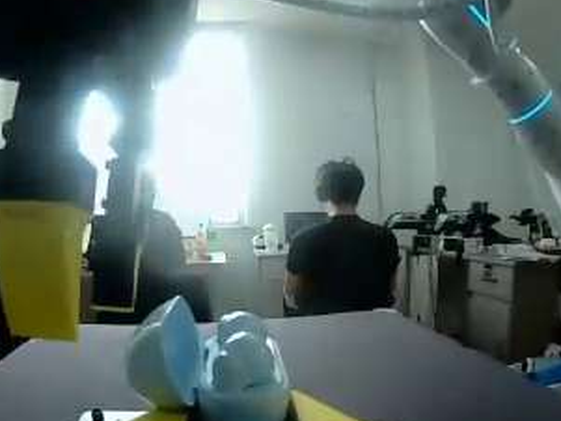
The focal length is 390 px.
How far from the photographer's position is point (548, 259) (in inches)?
62.44

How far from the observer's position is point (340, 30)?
9.852ft

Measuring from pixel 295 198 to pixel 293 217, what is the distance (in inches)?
21.39

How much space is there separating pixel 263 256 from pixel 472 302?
4.032ft

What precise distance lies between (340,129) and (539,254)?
1.78m

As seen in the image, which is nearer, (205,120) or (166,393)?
(166,393)

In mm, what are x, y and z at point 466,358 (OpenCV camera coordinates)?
(259, 193, 464)

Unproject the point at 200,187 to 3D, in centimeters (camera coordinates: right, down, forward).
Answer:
(-56.8, -17.0, 276.0)

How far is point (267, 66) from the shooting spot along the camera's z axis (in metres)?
2.88

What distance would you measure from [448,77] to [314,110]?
3.723 ft

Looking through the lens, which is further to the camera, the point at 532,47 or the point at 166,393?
the point at 532,47

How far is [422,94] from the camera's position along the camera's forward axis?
2.87 metres

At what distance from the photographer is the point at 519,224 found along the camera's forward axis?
2.66 m

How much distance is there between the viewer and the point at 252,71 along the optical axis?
2.86 meters

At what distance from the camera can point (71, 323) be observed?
0.331ft

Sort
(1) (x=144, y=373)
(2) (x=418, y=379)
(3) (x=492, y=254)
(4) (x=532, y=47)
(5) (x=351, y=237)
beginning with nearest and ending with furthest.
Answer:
(1) (x=144, y=373)
(2) (x=418, y=379)
(5) (x=351, y=237)
(3) (x=492, y=254)
(4) (x=532, y=47)

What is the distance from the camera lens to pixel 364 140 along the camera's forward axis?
304.9cm

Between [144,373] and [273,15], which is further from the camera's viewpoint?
[273,15]

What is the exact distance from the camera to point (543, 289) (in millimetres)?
1600

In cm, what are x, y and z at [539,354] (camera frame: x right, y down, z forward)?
(135.3, 69.0, 159.3)

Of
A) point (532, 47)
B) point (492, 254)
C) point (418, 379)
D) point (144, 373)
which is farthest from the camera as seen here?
point (532, 47)

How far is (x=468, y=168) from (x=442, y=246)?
1022mm

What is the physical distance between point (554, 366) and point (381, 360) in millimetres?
1208
